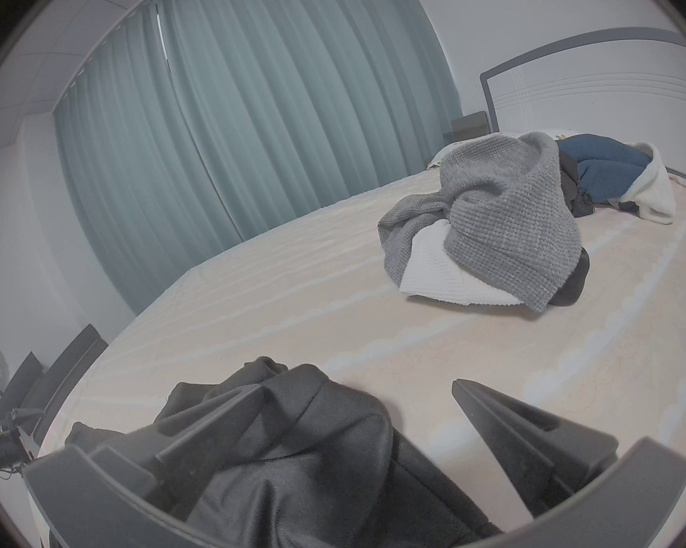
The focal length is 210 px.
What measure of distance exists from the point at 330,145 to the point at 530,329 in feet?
4.370

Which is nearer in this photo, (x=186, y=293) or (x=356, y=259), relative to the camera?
(x=356, y=259)

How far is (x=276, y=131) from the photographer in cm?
106.4

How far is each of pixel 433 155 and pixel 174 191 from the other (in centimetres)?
179.1

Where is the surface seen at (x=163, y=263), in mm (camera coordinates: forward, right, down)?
(1393, -1462, -103)

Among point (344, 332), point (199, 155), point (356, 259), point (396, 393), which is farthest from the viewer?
point (199, 155)

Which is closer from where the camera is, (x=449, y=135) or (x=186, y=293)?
(x=186, y=293)

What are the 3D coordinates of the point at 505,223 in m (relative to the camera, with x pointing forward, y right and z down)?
(0.107, 0.101, -0.033)

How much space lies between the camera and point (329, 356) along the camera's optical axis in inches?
6.59

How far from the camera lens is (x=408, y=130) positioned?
114.5 cm

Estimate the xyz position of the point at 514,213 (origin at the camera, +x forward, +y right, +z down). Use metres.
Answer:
(0.103, 0.106, -0.039)

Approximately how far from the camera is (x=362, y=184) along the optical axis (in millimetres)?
1251

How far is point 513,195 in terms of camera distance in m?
0.103

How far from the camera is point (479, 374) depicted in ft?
0.343

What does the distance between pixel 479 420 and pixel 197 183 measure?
5.354 feet

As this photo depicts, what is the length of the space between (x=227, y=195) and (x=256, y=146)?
358 mm

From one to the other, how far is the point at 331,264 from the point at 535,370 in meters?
0.287

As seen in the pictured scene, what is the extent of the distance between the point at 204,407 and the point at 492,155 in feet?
0.897

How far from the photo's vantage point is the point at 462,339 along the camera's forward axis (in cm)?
13.1

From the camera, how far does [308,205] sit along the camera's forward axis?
126.1cm

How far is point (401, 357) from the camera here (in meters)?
0.141

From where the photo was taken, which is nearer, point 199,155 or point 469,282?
point 469,282

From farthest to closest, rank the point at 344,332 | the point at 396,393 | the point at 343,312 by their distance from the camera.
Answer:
1. the point at 343,312
2. the point at 344,332
3. the point at 396,393
